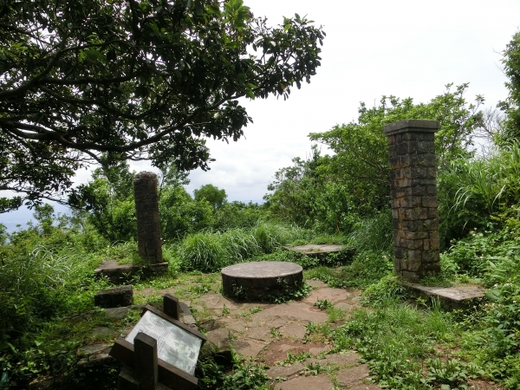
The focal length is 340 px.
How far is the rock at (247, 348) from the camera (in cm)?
376.8
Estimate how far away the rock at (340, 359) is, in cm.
323.6
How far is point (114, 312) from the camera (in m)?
3.518
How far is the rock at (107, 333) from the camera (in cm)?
300.4
